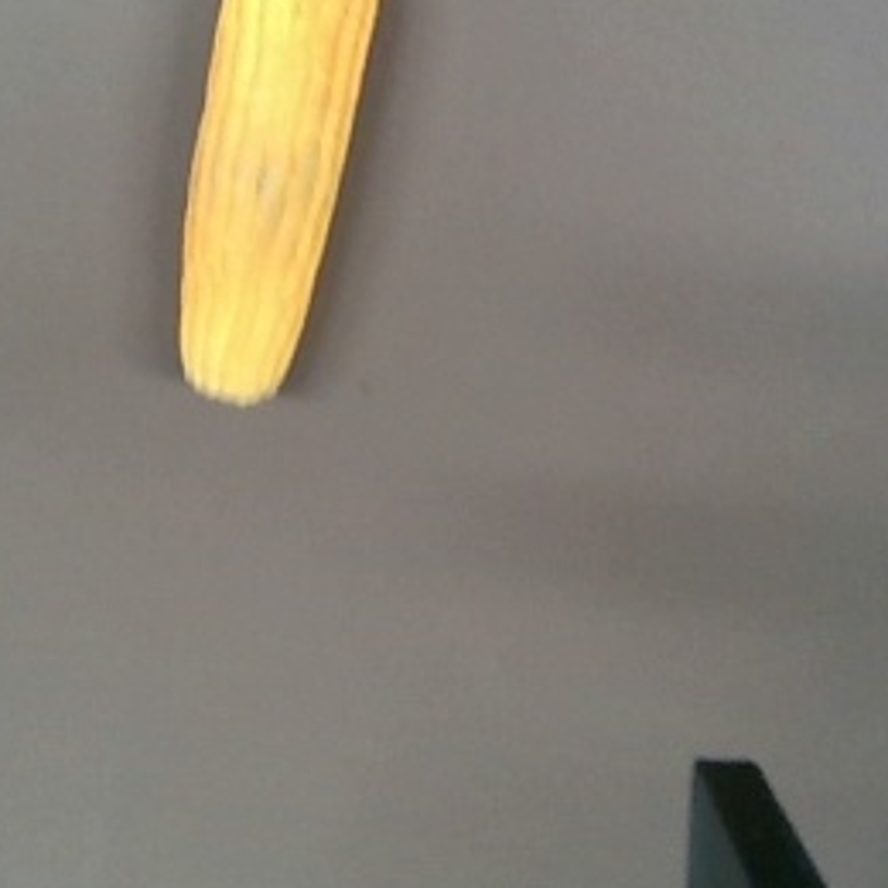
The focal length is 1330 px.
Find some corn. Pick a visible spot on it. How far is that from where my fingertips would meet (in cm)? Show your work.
Where the fingertips would meet: pixel (314, 790), depth: about 16.4 cm
Corn: pixel (298, 15), depth: about 40.3 cm
Forward = object depth - fingertip depth = 40.3 - 16.4 = 23.9 cm
Right of the fingertips: about -2.0 cm
Down from the fingertips: about -14.9 cm
Straight-line distance = sqrt(forward^2 + right^2 + down^2) = sqrt(23.9^2 + (-2.0)^2 + (-14.9)^2) = 28.2 cm
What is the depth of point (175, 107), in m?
0.45
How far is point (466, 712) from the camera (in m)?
0.51
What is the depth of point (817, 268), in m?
0.46
